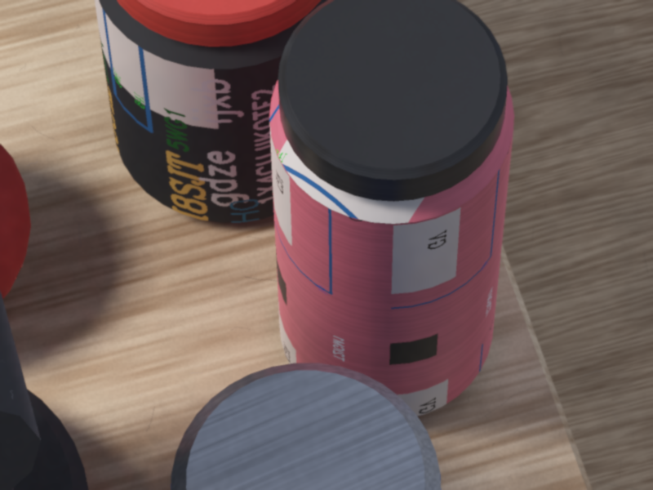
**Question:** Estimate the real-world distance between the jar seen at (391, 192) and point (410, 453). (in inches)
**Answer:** ~2.6 inches

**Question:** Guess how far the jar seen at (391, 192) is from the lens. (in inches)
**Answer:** ~27.9 inches

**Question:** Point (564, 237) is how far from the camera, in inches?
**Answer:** ~67.9 inches

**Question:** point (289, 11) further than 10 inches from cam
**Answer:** yes

